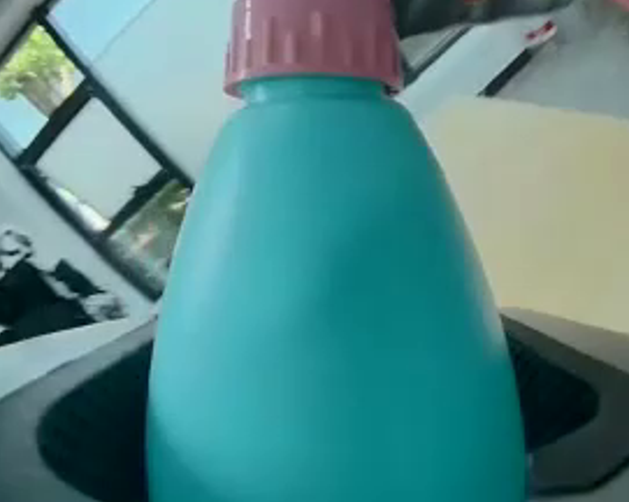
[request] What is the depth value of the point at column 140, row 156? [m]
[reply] 2.402 m or so.
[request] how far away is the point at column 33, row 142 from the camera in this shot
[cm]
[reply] 218.6 cm, roughly.
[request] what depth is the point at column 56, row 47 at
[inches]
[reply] Its depth is about 76.0 in.
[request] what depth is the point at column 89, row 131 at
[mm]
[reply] Approximately 2254 mm.
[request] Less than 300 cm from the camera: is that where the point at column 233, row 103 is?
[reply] yep
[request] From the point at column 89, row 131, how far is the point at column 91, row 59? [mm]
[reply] I'd say 535 mm.
